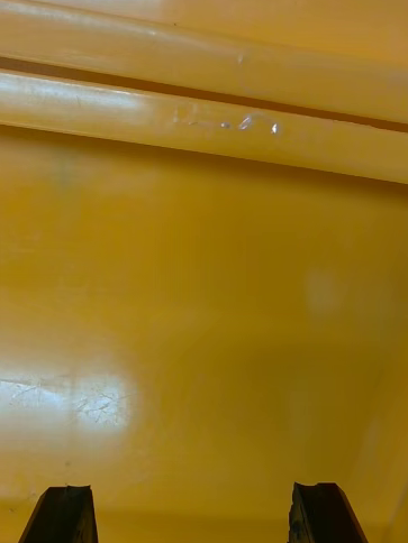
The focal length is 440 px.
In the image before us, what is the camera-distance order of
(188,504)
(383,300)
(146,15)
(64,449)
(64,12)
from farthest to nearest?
(188,504), (64,449), (383,300), (146,15), (64,12)

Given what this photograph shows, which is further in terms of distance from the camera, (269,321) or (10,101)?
(269,321)

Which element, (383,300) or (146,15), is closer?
(146,15)

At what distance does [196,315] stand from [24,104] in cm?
13.0

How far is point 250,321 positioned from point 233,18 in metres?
0.137

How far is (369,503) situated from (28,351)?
9.24 inches

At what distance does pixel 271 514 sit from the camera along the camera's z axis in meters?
0.280

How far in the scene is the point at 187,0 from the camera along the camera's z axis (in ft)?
0.582

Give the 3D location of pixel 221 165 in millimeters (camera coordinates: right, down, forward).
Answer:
(8, -48, 201)

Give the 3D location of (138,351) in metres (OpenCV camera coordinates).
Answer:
(-0.035, 0.043, 0.232)

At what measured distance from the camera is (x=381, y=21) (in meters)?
0.184

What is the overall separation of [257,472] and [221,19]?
0.797 ft

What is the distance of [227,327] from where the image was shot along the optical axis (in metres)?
0.230

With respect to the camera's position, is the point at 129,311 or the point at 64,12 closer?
the point at 64,12

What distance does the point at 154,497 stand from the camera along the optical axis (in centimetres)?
27.0

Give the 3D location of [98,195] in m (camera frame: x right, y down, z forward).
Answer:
(-0.048, -0.034, 0.202)

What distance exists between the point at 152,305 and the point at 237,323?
0.045 meters

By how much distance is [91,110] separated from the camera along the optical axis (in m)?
0.131

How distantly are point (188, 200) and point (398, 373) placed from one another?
0.153 m

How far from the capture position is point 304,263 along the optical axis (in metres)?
0.220

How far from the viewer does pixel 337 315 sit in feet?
0.759

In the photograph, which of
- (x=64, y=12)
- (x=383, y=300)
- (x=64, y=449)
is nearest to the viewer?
(x=64, y=12)

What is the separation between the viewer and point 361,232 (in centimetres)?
21.6
